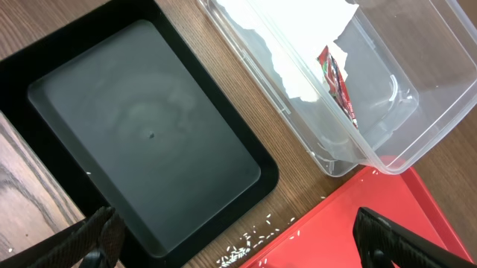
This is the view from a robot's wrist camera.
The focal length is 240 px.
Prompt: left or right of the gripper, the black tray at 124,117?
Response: Left.

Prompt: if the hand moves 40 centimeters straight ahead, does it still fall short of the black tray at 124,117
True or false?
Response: False.

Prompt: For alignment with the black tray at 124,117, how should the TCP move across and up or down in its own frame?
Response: Left by 13.5 centimeters, down by 3.6 centimeters.

